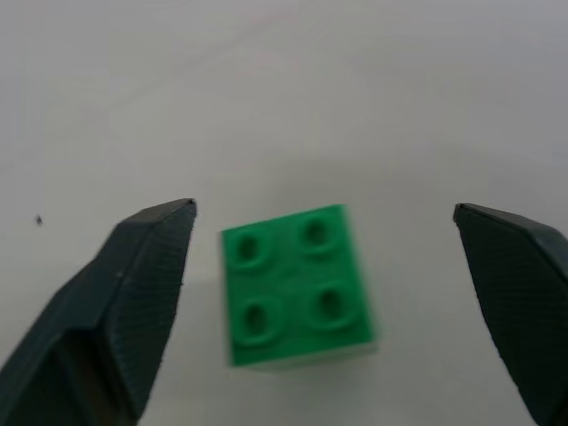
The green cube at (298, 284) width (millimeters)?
33 mm or so.
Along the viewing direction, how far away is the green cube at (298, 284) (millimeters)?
Roughly 94 mm from the viewpoint.
